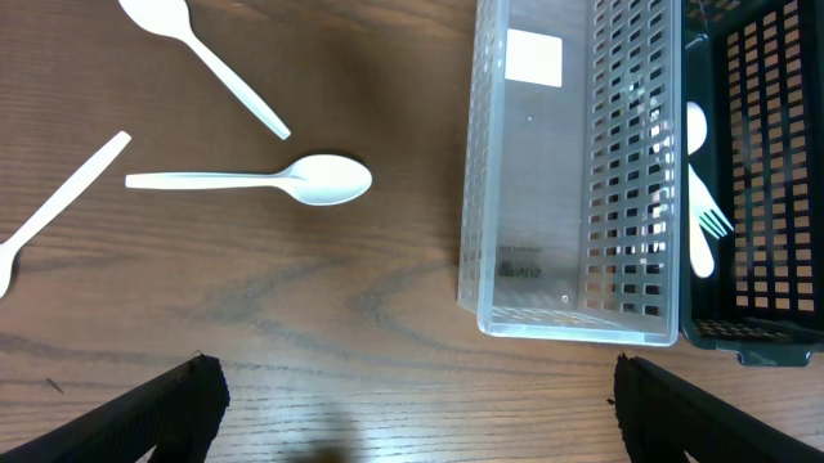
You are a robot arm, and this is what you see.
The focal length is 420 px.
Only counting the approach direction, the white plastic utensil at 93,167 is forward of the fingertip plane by 20.0cm.
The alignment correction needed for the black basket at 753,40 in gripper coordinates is 28.8cm right and 6.4cm up.
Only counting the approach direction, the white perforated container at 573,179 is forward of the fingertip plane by 26.4cm.
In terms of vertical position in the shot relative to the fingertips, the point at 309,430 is further down.
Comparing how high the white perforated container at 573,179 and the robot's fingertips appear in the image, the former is higher.
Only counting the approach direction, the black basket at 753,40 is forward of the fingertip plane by 31.8cm.
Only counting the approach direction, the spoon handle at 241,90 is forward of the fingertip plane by 24.7cm.
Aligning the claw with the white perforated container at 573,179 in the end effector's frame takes 13.3cm right and 4.2cm down.
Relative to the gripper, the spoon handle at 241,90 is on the left.
